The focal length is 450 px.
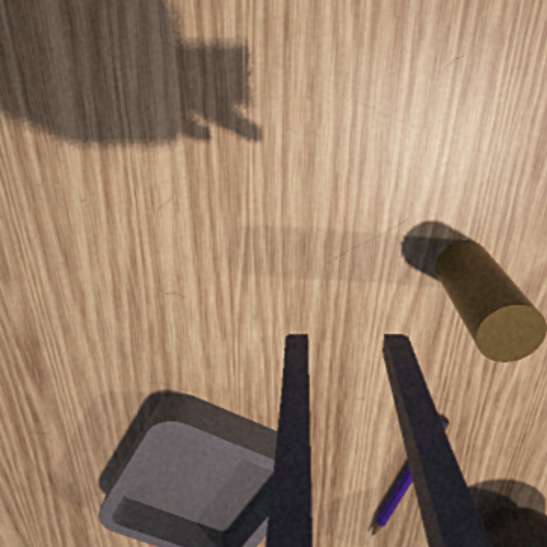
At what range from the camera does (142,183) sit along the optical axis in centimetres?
20.5

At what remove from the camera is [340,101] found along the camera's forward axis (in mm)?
182

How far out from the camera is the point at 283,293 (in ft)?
0.752

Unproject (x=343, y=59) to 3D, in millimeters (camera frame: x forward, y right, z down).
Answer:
(174, 28, -87)

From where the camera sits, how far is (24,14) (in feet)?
0.571

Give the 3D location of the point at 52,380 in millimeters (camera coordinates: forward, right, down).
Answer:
(264, -122, 58)

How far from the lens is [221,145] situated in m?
0.194

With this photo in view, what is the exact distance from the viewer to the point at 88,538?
0.332 meters

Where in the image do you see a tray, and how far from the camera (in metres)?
(195, 482), 0.295 metres

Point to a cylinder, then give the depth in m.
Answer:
(490, 302), 0.167 m

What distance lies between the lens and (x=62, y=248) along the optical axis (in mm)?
223

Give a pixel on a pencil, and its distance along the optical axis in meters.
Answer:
(398, 494), 0.288 meters

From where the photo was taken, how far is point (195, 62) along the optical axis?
17.9 centimetres
